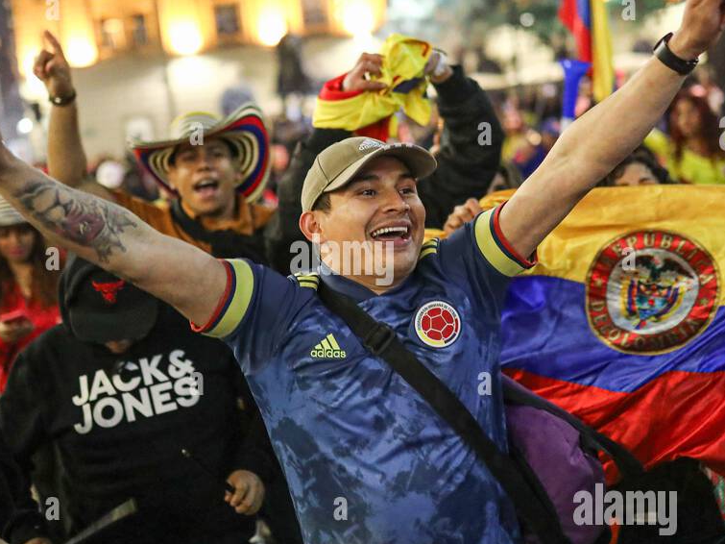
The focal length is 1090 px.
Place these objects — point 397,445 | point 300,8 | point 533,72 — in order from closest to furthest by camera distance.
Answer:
point 397,445 → point 533,72 → point 300,8

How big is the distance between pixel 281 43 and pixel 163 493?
1460 cm

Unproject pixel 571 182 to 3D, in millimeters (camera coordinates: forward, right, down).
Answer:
(2686, 513, -220)

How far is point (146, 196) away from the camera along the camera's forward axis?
16.0 meters

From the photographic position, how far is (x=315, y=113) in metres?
4.24

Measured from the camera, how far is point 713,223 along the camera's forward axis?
409cm

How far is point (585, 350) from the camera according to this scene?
161 inches

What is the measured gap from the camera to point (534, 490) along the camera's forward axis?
2765 mm

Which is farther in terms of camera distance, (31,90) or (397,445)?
(31,90)

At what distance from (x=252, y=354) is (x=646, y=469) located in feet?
6.09

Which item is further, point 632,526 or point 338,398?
point 632,526

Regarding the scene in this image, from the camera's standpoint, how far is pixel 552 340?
4.12 metres

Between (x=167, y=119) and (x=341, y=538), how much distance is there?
48.1m

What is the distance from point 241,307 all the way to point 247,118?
7.52ft

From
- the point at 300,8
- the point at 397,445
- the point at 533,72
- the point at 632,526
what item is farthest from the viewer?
the point at 300,8

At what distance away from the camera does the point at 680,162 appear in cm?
710

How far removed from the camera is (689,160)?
7.01 meters

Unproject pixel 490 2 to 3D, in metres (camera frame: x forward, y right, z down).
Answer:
(41.08, 4.76, -10.05)

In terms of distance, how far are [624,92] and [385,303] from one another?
77 cm

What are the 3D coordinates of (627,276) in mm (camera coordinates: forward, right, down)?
(4076, 987, 17)

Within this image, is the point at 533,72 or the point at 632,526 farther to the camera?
the point at 533,72

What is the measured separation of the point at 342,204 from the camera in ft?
9.29

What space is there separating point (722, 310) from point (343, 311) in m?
1.89
